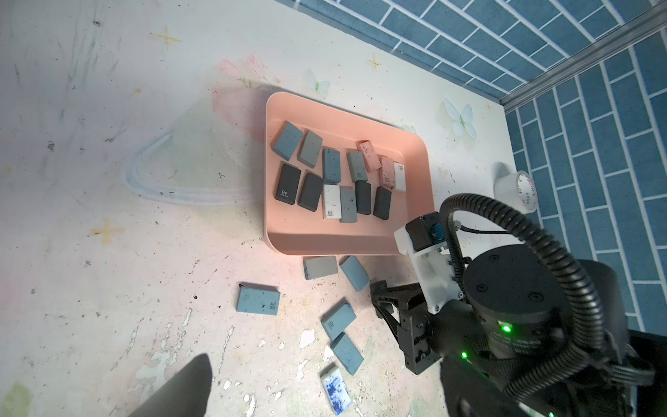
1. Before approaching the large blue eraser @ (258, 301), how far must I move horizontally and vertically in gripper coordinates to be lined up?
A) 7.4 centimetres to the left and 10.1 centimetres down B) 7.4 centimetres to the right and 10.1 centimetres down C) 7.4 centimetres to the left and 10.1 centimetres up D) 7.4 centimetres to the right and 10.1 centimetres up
A)
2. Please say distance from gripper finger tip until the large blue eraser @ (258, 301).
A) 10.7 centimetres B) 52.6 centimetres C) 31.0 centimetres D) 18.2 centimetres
D)
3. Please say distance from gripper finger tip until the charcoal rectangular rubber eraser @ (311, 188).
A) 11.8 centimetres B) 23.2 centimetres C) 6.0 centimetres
B)
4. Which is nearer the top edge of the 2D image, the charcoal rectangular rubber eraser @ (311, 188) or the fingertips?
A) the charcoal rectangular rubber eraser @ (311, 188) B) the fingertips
A)
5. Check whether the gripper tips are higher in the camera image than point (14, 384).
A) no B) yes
B)
